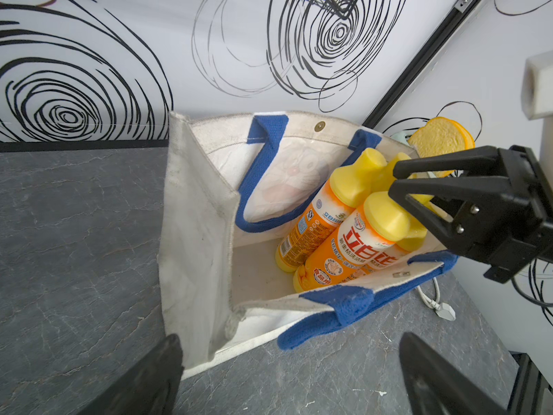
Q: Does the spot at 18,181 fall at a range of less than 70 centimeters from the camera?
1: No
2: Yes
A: 2
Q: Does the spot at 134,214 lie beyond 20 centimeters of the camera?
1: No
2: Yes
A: 2
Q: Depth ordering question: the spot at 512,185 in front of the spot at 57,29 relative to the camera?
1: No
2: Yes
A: 2
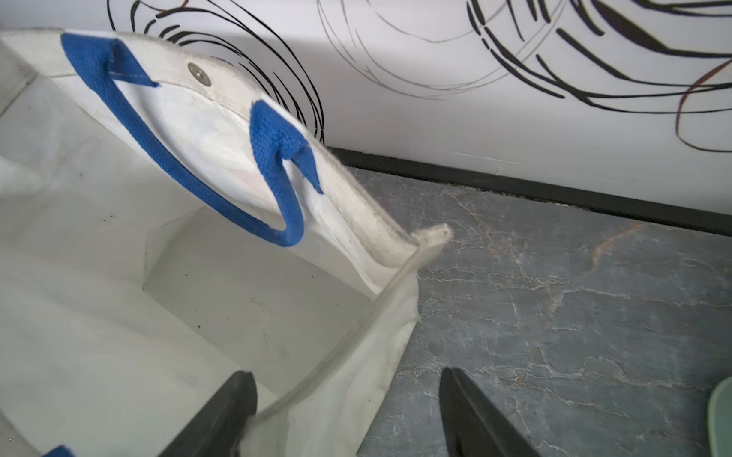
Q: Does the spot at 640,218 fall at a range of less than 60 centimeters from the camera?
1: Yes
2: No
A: 1
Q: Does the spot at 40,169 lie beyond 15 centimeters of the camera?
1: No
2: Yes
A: 2
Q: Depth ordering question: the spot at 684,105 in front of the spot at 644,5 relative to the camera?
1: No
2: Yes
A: 1
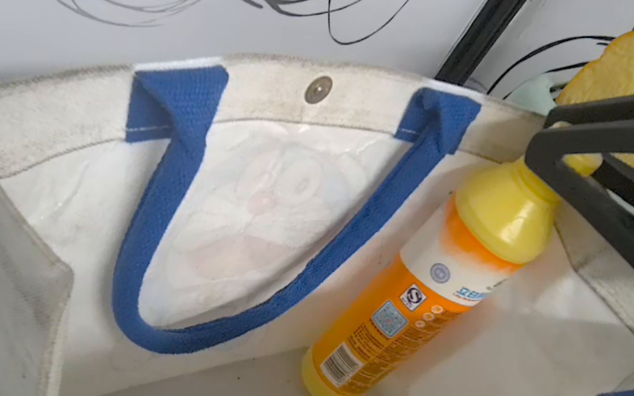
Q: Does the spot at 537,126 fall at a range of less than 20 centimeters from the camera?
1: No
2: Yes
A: 1
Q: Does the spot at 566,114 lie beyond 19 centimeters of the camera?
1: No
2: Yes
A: 2
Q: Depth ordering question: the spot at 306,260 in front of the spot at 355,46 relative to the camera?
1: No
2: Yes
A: 2
